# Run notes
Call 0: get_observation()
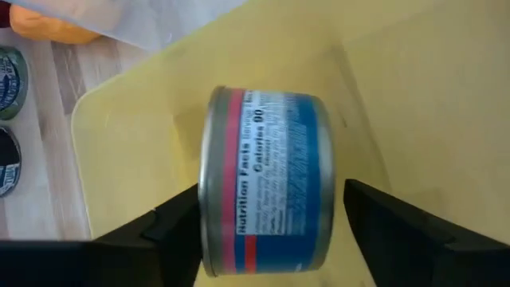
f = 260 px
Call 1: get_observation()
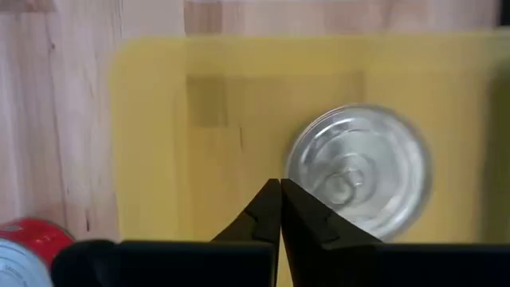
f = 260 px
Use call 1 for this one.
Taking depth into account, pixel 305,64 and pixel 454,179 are 0.144 m apart.
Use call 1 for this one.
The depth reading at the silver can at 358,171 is 0.188 m.
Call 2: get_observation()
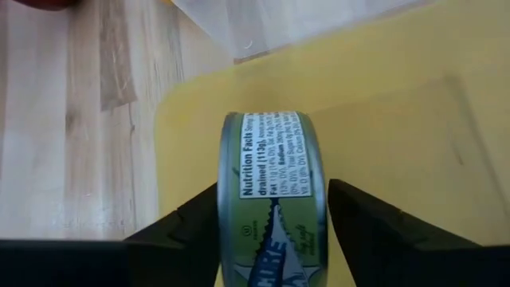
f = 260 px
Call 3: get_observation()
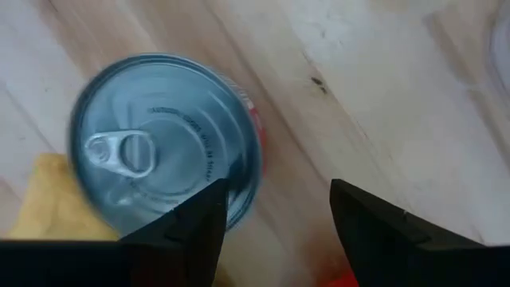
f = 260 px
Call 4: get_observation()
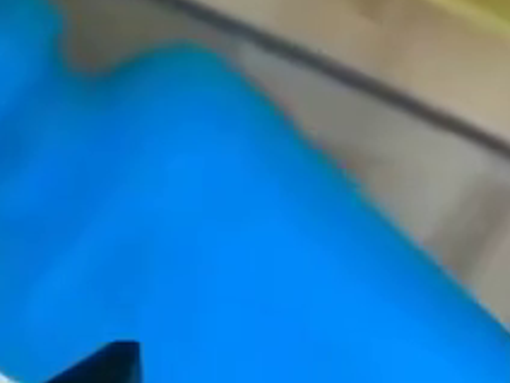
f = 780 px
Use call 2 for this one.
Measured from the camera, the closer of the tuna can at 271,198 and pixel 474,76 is the tuna can at 271,198.
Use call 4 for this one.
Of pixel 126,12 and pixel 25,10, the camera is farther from pixel 126,12.
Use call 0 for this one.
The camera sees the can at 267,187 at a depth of 0.079 m.
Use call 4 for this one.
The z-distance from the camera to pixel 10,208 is 0.140 m.
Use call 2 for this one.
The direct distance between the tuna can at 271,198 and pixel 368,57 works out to 0.129 m.
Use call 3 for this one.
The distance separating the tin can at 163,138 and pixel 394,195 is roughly 0.118 m.
